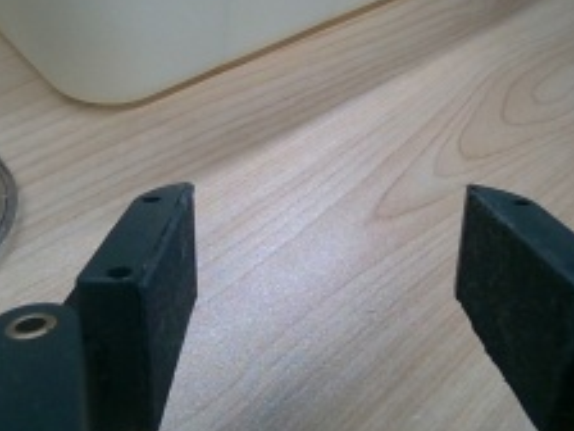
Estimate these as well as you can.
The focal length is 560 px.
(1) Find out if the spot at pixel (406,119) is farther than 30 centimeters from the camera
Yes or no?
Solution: No
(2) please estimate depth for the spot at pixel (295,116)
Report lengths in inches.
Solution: 7.8 inches
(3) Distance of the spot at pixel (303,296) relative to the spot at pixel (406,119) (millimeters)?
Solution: 88 millimeters
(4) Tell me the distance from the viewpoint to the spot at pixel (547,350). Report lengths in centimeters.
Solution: 7.6 centimeters
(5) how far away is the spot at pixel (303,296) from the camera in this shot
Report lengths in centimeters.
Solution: 14.9 centimeters
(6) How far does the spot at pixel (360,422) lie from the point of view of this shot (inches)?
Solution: 5.1 inches
